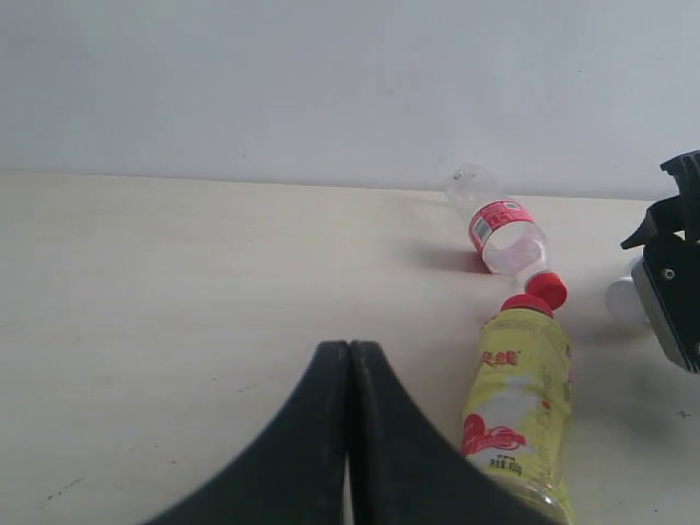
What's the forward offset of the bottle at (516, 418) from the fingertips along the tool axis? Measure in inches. 6 in
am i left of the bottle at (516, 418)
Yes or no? yes
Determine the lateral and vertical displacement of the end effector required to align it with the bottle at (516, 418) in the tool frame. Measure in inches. 4 in right, then 5 in down
